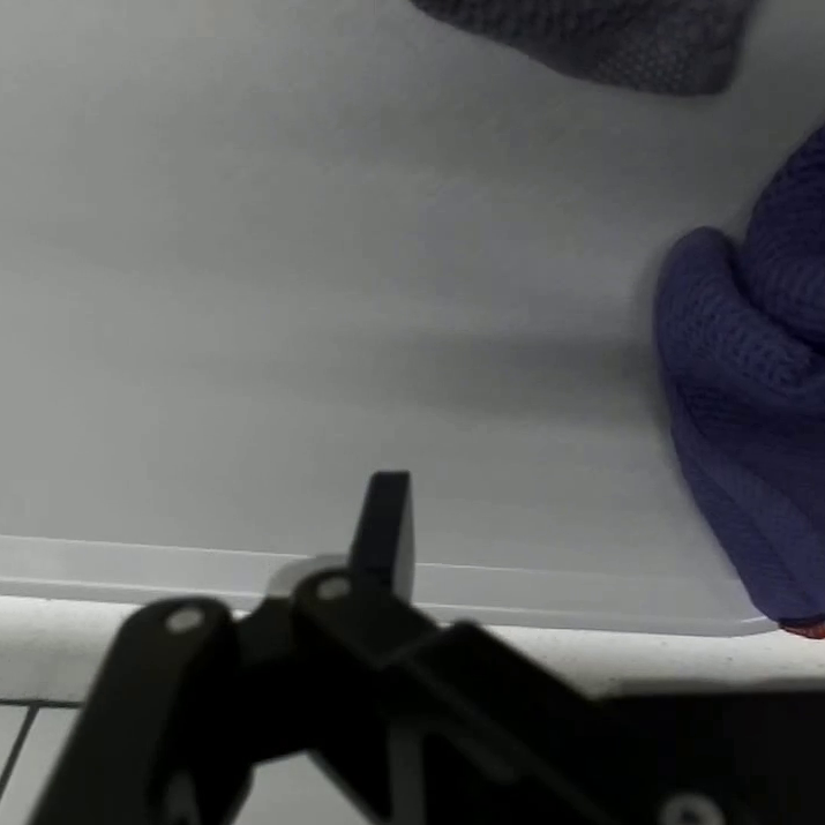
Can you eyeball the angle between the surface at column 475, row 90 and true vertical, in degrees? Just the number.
89
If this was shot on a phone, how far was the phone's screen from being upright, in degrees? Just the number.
49
